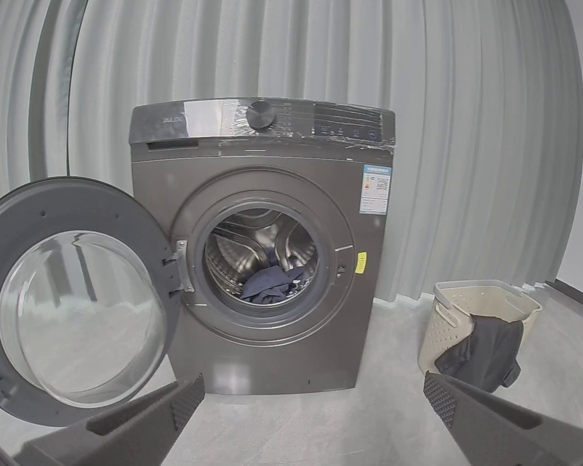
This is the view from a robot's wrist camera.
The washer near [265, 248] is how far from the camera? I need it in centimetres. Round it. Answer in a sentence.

The distance between the lens and the washer near [265, 248] is 83 cm.

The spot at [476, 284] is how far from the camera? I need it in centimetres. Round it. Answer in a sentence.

The distance between the lens and the spot at [476, 284] is 74 cm.

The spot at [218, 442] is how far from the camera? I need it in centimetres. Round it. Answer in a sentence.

The distance between the lens and the spot at [218, 442] is 49 cm.

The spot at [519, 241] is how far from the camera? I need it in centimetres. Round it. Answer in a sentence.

The distance between the lens and the spot at [519, 241] is 122 cm.

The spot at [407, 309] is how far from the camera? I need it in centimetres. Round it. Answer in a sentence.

The distance between the lens and the spot at [407, 309] is 118 cm.

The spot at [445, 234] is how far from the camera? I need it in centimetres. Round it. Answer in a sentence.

The distance between the lens and the spot at [445, 234] is 119 cm.

